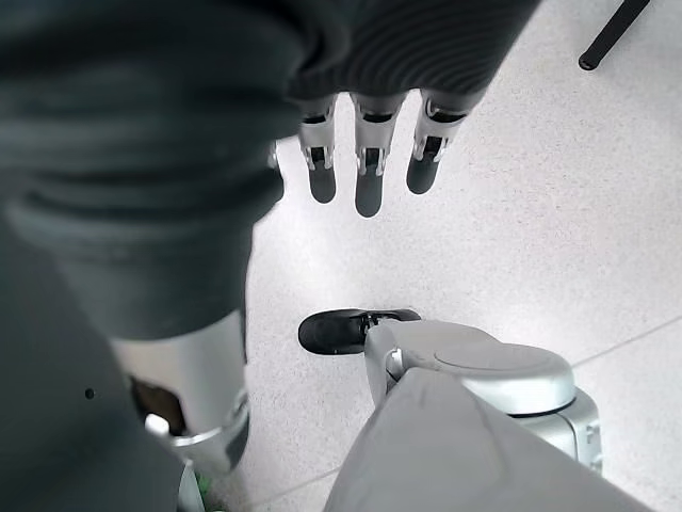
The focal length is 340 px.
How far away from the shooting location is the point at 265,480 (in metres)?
0.534

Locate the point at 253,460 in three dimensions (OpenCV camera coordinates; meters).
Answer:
(-0.116, 0.301, 0.538)

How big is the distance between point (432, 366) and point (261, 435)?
431mm

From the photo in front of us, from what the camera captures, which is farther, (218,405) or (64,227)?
(218,405)

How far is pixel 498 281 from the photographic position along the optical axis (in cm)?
55.8

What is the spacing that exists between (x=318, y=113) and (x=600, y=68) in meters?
0.744

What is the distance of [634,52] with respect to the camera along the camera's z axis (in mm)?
600

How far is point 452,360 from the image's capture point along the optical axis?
0.213 meters

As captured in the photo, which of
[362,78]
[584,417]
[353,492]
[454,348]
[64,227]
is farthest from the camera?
[454,348]

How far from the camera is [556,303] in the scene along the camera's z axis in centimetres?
54.7

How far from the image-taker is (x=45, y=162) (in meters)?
0.048

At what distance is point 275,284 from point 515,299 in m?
0.398

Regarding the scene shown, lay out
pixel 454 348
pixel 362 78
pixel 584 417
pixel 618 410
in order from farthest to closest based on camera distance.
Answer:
pixel 618 410 > pixel 454 348 > pixel 584 417 > pixel 362 78

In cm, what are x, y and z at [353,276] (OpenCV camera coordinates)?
(4.7, 0.9, 57.4)

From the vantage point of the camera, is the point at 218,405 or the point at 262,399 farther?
the point at 262,399

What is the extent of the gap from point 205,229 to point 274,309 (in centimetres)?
52.3

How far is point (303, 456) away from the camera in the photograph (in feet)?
1.754

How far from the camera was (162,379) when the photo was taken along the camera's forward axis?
81 mm

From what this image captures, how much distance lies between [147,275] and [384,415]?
0.123 metres

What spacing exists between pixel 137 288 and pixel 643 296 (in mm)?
723

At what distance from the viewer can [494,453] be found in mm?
118

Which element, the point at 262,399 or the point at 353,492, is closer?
the point at 353,492

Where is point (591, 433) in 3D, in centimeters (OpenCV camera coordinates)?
(14.6, 8.9, 18.5)
